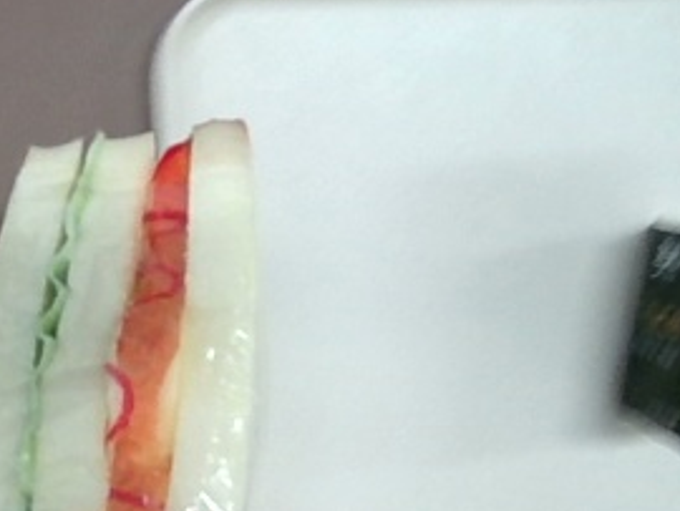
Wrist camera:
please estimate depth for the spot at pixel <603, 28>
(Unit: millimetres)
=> 364 millimetres
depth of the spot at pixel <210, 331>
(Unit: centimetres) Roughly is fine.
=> 16 centimetres
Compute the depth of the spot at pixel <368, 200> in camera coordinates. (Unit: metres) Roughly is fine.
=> 0.36 metres
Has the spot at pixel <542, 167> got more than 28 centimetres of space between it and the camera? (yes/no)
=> yes
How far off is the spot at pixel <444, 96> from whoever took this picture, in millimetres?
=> 358 millimetres
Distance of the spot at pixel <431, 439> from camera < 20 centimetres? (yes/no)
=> no
